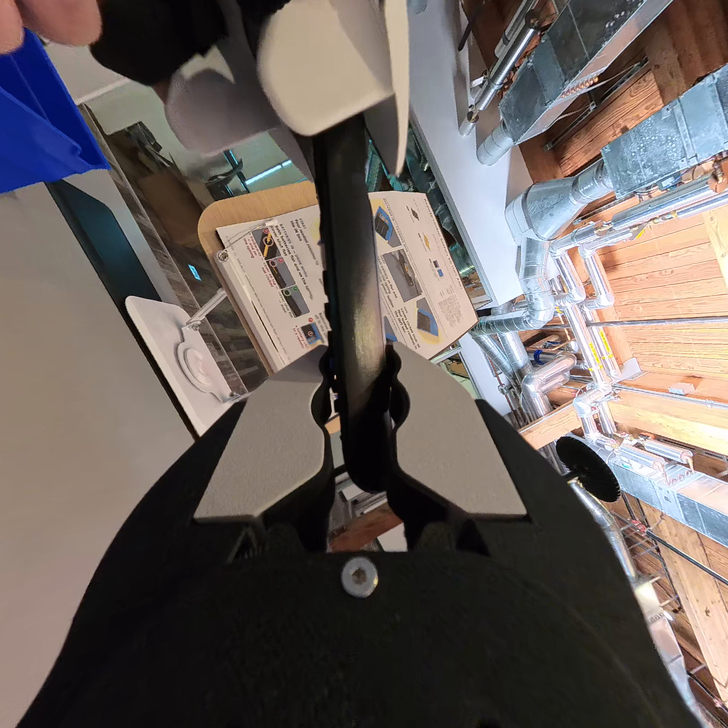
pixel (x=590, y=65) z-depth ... 1.619 m
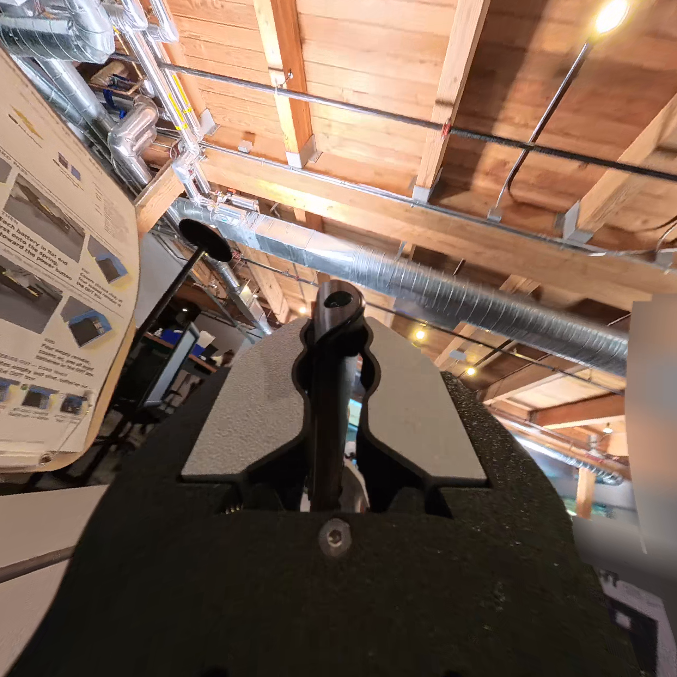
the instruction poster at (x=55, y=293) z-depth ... 0.325 m
